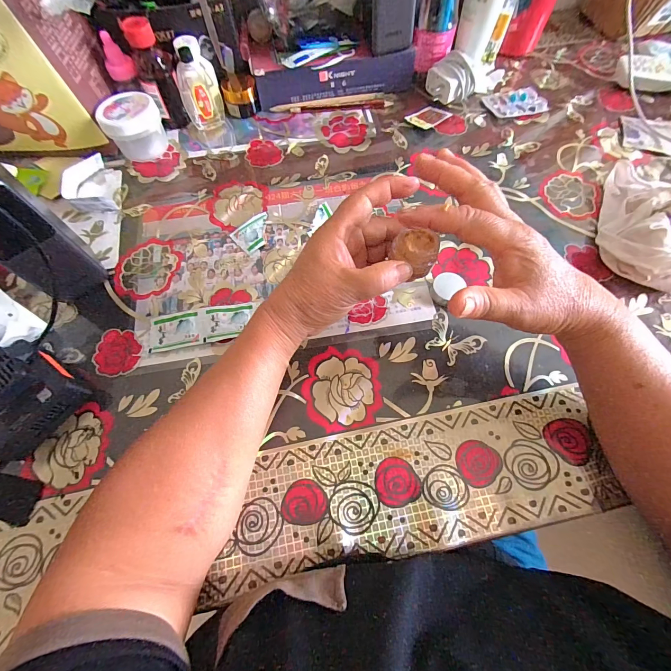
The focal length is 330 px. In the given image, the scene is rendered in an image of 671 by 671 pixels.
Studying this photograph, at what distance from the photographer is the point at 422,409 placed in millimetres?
297

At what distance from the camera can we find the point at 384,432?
0.289 meters

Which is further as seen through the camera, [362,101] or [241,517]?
[362,101]

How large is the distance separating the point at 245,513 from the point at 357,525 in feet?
0.296

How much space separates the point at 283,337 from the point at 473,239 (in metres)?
0.147

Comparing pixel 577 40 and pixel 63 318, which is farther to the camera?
pixel 577 40

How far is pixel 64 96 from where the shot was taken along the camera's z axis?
1.175 feet

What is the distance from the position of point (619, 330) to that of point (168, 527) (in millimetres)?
312

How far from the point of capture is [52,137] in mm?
389

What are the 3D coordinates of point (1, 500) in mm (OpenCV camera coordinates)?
(-273, 135, 270)

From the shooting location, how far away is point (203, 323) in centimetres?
32.4

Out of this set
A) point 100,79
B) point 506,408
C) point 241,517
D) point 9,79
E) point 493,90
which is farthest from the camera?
point 493,90

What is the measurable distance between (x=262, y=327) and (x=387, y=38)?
0.419 m

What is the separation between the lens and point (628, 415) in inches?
9.26

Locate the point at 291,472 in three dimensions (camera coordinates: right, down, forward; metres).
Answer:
(-0.037, 0.115, 0.277)

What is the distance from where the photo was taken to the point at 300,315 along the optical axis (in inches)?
9.47

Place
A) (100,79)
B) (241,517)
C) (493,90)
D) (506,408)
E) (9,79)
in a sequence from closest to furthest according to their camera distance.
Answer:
(241,517), (506,408), (9,79), (100,79), (493,90)

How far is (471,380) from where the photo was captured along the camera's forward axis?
306 millimetres

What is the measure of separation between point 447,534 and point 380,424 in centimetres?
9.5

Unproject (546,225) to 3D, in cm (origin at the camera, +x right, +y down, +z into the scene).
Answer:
(23.7, -12.3, 37.2)

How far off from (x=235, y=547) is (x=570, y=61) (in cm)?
75.7

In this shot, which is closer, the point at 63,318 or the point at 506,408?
the point at 506,408

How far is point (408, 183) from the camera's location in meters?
0.234
